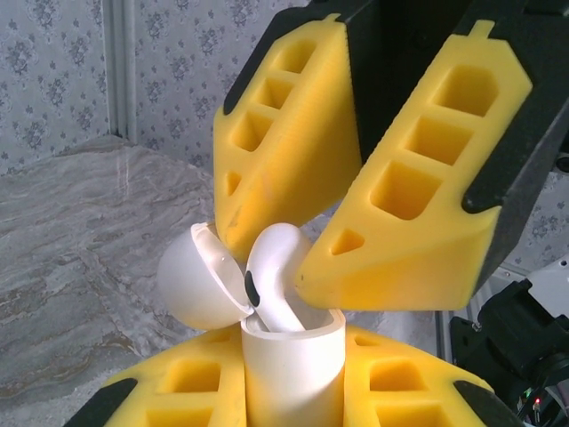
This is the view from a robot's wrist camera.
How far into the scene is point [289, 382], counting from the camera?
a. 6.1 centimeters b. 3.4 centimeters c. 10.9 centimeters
a.
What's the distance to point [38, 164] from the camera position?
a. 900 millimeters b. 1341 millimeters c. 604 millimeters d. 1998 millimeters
c.
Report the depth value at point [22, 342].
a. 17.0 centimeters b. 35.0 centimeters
b.
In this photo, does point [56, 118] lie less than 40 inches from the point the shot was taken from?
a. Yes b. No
a.
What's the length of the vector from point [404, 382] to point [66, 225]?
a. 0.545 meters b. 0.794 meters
a.
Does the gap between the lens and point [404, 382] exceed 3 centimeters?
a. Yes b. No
a.
